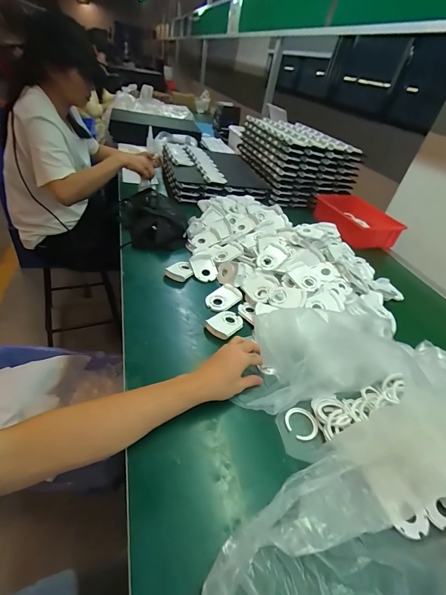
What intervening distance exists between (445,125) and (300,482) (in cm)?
159.8

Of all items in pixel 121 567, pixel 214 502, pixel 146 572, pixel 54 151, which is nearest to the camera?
pixel 146 572

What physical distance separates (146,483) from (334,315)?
0.408m

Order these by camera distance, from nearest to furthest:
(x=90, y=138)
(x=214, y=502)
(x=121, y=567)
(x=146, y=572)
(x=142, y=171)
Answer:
(x=146, y=572) → (x=214, y=502) → (x=121, y=567) → (x=142, y=171) → (x=90, y=138)

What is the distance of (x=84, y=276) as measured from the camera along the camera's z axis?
177.7 cm

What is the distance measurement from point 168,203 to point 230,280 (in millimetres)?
374

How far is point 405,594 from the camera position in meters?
0.315

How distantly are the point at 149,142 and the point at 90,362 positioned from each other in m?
1.212

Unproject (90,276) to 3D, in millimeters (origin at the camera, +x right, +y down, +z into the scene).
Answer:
(-807, -129, 1794)

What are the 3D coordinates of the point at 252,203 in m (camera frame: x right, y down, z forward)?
(0.097, -0.315, 0.981)

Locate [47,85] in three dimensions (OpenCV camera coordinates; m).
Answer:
(-0.645, -0.779, 1.083)

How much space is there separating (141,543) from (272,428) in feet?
0.842

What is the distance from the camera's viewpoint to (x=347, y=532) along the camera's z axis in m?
0.337

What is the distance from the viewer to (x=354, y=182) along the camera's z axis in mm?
1281

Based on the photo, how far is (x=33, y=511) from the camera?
104.3 cm

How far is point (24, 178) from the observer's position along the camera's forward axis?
95.0 cm

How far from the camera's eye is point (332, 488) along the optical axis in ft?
1.241

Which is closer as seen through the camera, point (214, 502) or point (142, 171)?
point (214, 502)

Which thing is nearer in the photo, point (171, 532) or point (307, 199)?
point (171, 532)

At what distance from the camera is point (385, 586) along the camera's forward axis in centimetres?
31.4

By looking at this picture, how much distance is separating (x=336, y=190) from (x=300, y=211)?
173 mm

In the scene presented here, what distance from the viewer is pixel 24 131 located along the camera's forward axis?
2.907ft

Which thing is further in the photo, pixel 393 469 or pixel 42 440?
pixel 393 469
